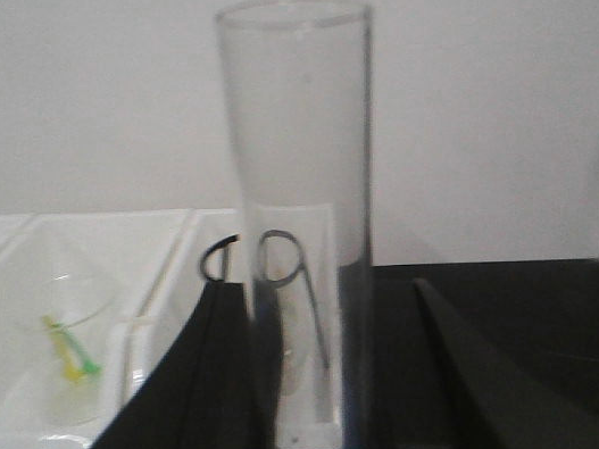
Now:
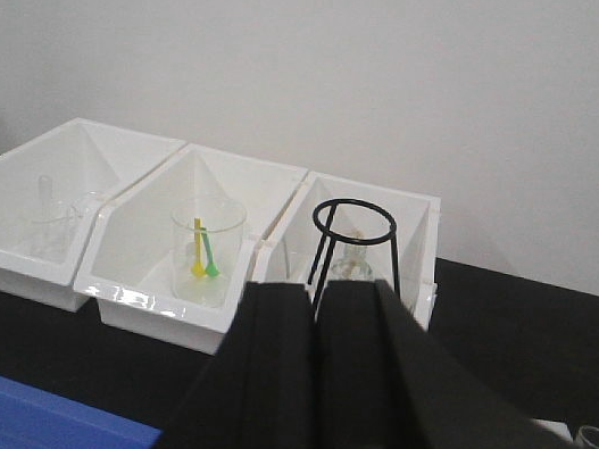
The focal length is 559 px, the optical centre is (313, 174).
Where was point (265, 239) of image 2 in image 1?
[140, 316]
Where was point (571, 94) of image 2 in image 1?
[450, 56]
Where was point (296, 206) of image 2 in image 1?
[182, 259]
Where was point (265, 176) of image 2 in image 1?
[137, 232]
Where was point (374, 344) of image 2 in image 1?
on the gripper
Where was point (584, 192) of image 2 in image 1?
[490, 157]
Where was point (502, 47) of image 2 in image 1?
[366, 20]
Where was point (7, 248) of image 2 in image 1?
out of view
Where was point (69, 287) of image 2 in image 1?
out of view
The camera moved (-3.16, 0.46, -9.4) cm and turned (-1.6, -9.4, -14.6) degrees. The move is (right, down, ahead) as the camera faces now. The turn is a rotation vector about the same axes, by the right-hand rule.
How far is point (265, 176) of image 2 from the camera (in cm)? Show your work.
In image 1: (137, 232)
Lens distortion: small
With the camera's turn undone = (137, 232) rotated by (1.6, 9.4, 14.6) degrees = (226, 181)
Disparity in x = 226 - 265 = -39 px
Pixels from centre = 226 - 313 = -87 px
Depth = (focal length · move right - pixels from centre · move ahead) / disparity = (559 · (-3.16) - (-87) · (-9.4)) / (-39) = (-1766.44 - 817.8) / (-39) = -2584.24 / (-39) = 66.3 cm
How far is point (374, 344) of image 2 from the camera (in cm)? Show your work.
In image 1: it moves with the camera, so can't triangulate
Depth by eye ≈ 9.4 cm
